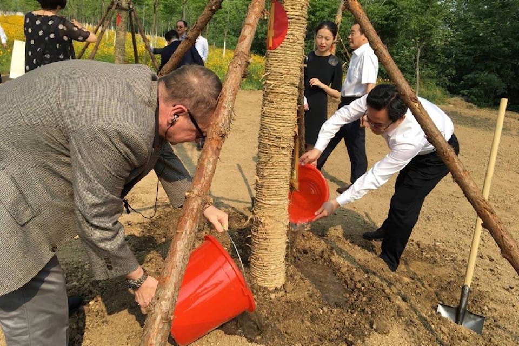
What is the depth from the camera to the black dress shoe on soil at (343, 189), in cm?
421.9
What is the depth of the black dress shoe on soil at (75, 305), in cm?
243.4
